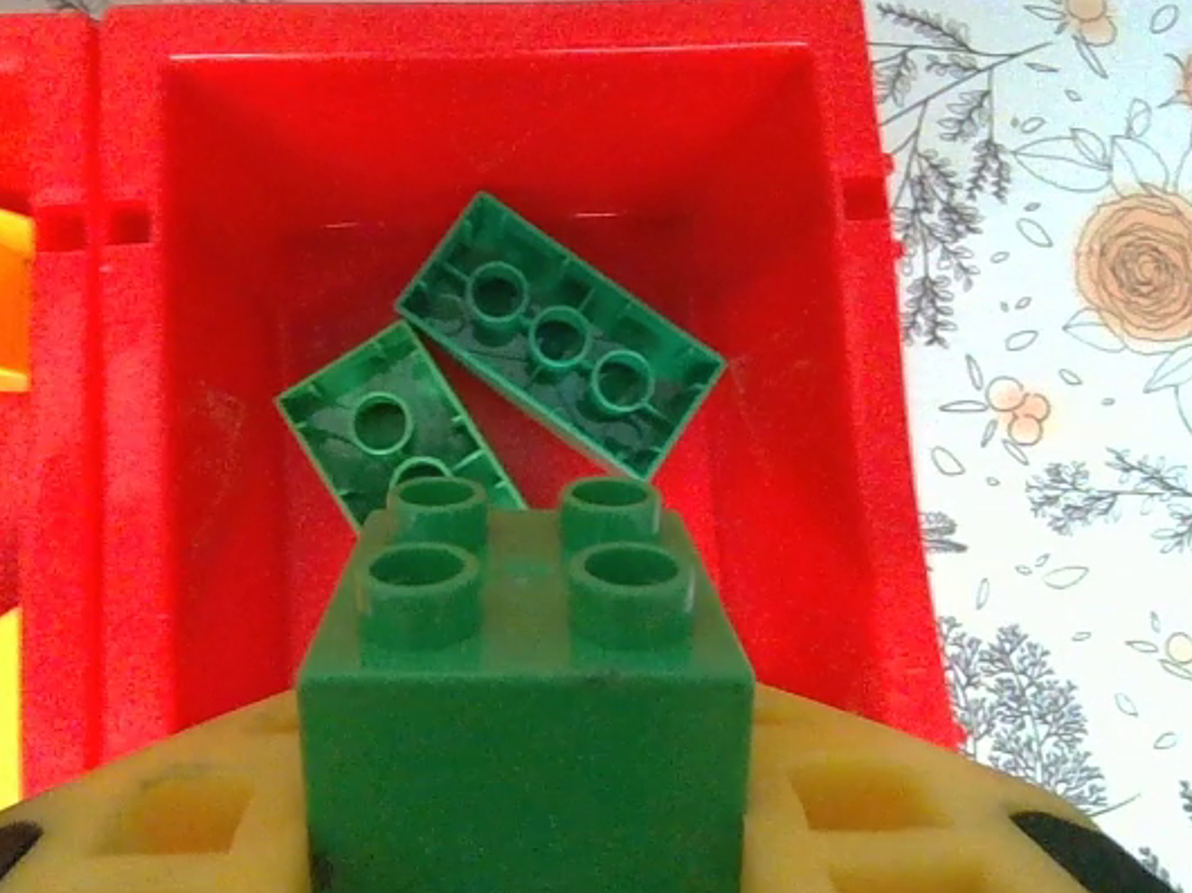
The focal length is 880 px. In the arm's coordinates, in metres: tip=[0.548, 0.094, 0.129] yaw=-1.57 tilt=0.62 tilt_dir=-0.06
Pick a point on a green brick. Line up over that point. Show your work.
Green brick: pixel (520, 633)
Spot straight below the gripper: (521, 720)
Offset right in the picture ≈ -0.002 m
Offset up in the picture ≈ 0.012 m
Picture right, in the arm's axes = (cos(yaw), sin(yaw)) = (cos(-1.57), sin(-1.57)) = (0.001, -1.000)
Picture up, in the arm's axes = (-sin(yaw), cos(yaw)) = (1.000, 0.001)
Move = offset right × picture right + offset up × picture up = -0.002 × (0.001, -1.000) + 0.012 × (1.000, 0.001) = (0.012, 0.002) m
Target = tip + move = (0.548, 0.094) + (0.012, 0.002) = (0.560, 0.096) m
Length of the move = √(0.012² + 0.002²) = 0.012 m
Lined up before the move (within 0.02 m)? 0.012 < 0.02, so yes
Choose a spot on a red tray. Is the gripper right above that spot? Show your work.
Red tray: pixel (867, 408)
Spot straight below the gripper: (521, 720)
Offset right in the picture ≈ 0.053 m
Offset up in the picture ≈ 0.037 m
Picture right, in the arm's axes = (cos(yaw), sin(yaw)) = (cos(-1.57), sin(-1.57)) = (0.001, -1.000)
Picture up, in the arm's axes = (-sin(yaw), cos(yaw)) = (1.000, 0.001)
Move = offset right × picture right + offset up × picture up = 0.053 × (0.001, -1.000) + 0.037 × (1.000, 0.001) = (0.037, -0.053) m
Target = tip + move = (0.548, 0.094) + (0.037, -0.053) = (0.585, 0.041) m
Length of the move = √(0.037² + (-0.053)²) = 0.065 m
Lined up (within 0.02 m)? 0.065 ≥ 0.02, so no
